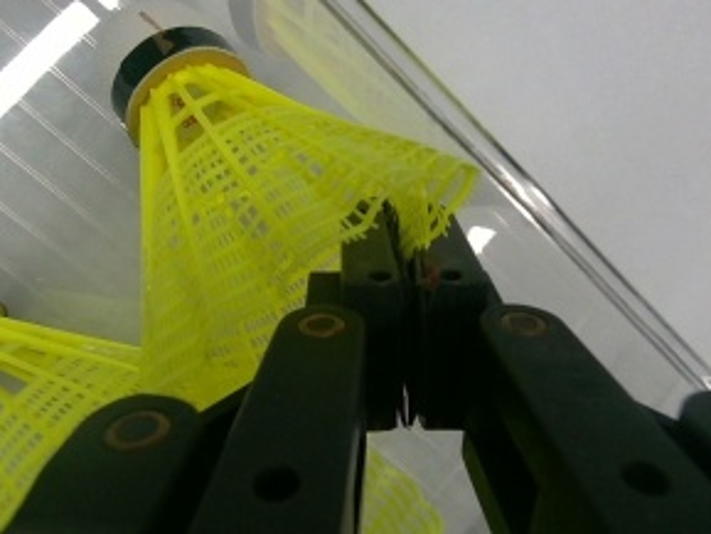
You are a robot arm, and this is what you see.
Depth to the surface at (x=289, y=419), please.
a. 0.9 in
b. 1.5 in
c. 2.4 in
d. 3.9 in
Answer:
c.
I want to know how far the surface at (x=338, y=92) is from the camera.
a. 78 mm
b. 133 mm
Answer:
b.
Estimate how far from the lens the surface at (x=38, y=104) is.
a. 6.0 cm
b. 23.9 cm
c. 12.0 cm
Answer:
c.
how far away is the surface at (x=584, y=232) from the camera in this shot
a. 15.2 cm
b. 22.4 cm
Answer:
a.
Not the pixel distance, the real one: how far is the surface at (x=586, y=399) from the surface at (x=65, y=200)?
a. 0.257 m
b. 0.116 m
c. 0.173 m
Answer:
b.
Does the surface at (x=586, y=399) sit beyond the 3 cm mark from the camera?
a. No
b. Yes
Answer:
b.
